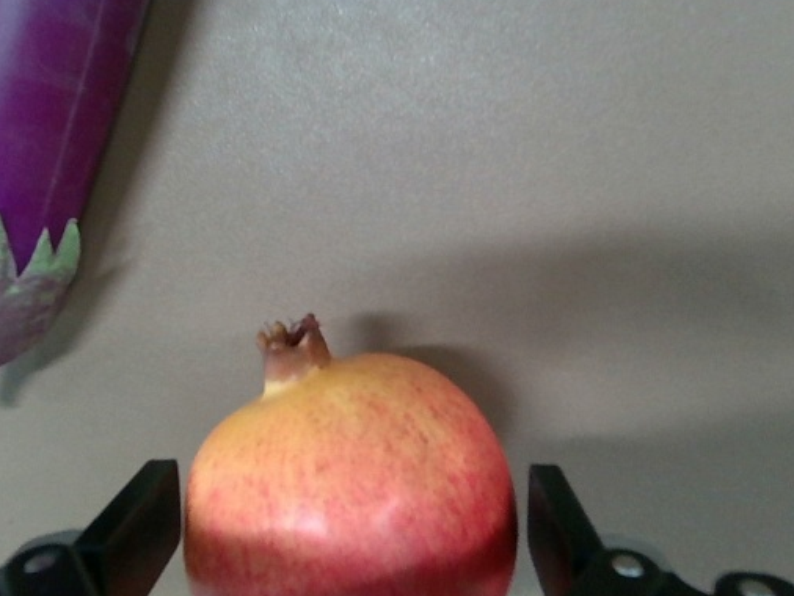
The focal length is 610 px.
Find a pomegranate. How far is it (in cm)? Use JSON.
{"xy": [352, 497], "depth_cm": 11.1}
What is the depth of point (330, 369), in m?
0.136
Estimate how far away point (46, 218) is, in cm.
16.0
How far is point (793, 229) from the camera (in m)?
0.148
